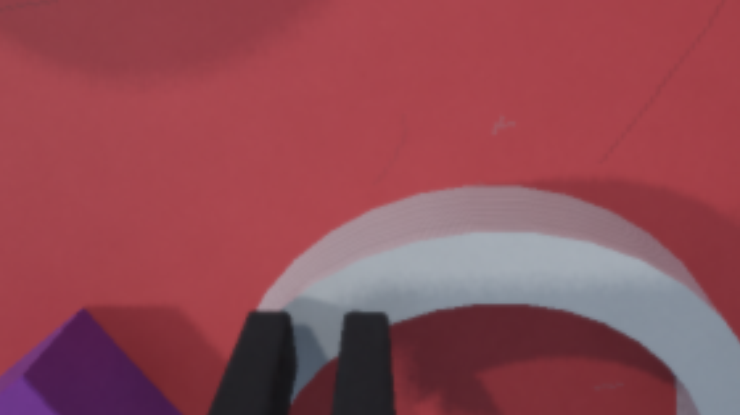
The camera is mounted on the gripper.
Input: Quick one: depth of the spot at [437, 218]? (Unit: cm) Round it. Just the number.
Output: 13
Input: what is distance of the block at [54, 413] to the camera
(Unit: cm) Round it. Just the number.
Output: 13
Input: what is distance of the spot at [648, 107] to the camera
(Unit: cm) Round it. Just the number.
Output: 14
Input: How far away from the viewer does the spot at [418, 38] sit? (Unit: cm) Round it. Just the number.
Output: 14
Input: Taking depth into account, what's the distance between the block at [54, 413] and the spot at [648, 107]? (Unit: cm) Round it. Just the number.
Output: 11
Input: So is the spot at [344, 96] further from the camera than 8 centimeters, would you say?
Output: yes
